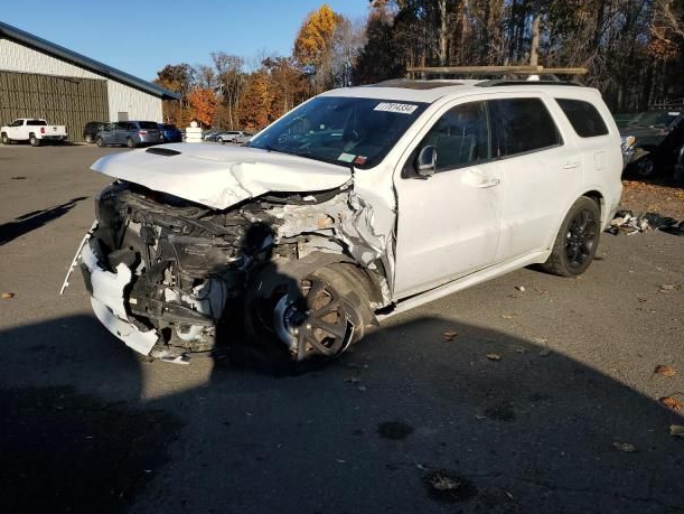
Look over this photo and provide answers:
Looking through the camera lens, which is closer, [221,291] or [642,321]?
[221,291]

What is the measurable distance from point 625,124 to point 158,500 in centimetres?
1671

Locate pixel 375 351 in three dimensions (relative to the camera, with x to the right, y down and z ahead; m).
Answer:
(0.25, 0.69, 4.23)

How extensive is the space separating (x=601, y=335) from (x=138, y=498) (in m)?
3.62

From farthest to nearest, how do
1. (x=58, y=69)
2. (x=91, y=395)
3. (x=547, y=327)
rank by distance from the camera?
(x=58, y=69) → (x=547, y=327) → (x=91, y=395)

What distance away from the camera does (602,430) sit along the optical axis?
323 centimetres

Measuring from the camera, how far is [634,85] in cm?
3120

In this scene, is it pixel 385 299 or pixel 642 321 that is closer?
pixel 385 299

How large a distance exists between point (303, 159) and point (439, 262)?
1271mm

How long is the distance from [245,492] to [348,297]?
1536 mm

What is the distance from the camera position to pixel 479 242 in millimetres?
4631

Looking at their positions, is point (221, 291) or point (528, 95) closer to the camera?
point (221, 291)

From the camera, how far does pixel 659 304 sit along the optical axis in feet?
17.7

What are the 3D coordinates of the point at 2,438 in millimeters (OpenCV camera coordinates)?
(-1793, 959, 3071)

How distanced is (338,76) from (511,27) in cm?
3830

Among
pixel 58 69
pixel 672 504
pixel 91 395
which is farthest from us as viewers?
pixel 58 69

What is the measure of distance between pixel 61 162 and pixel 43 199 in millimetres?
11968

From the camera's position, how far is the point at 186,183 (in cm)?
348

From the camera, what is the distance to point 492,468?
2866 millimetres

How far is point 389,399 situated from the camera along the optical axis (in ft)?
11.6

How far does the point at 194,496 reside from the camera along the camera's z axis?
2.65 meters

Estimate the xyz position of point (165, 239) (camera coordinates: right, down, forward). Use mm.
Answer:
(-1102, -112, 3612)

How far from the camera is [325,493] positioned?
2.67 metres
